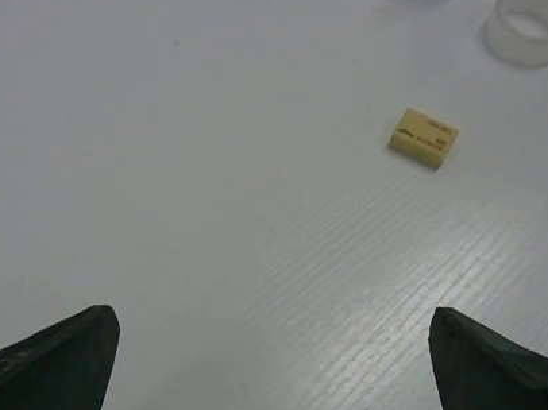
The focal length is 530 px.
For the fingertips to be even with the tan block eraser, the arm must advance 0.155 metres.
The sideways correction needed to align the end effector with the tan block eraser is 0.077 metres right.
